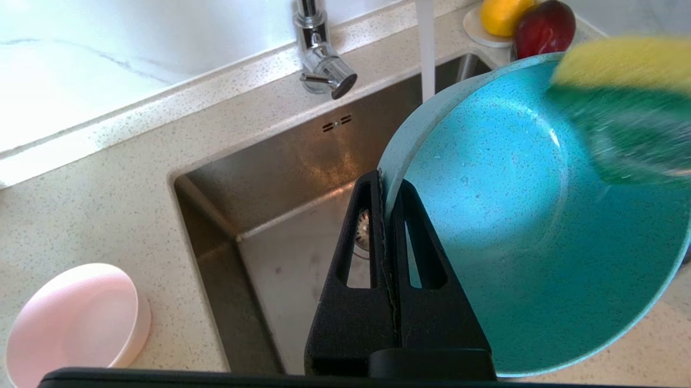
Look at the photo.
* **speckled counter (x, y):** (108,216)
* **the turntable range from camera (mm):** Not found
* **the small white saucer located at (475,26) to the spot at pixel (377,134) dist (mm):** 218
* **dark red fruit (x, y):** (544,30)
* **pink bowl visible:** Yes
